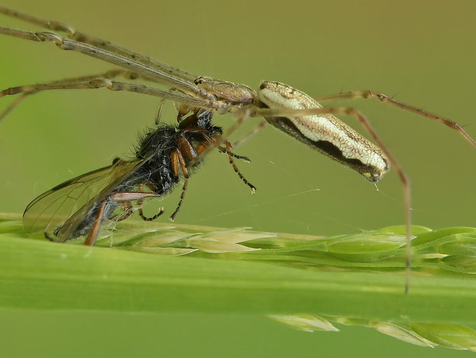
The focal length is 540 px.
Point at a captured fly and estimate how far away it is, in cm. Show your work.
Position in the image: (127, 182)
Edges: (30, 232), (220, 133)
Size in the image = sqrt((220 - 30)**2 + (232 - 133)**2) = 214 px
Real size ~ 1.1 cm
Depth = focal length * real size / size in the image = 540 * 1.1 / 214 = 2.8 cm
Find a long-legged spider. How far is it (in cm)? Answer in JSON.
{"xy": [179, 91], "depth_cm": 3.1}
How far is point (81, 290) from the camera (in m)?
0.02
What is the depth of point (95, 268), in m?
0.02
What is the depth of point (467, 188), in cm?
3.9
